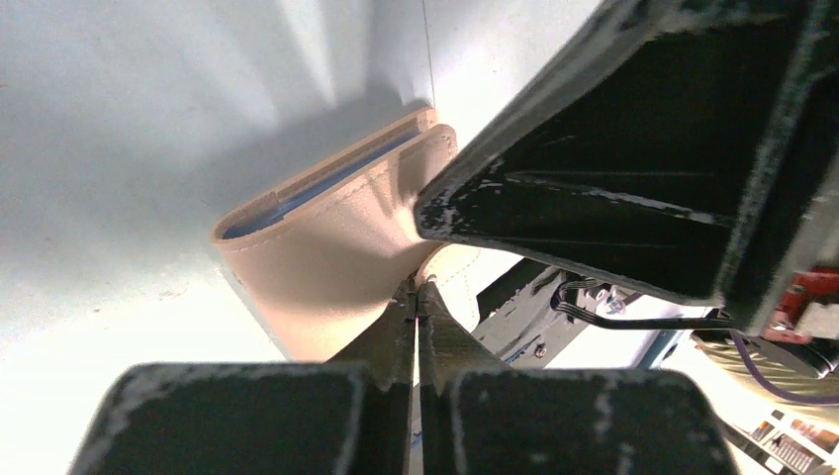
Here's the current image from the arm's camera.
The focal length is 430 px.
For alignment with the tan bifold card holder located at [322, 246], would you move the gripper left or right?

left

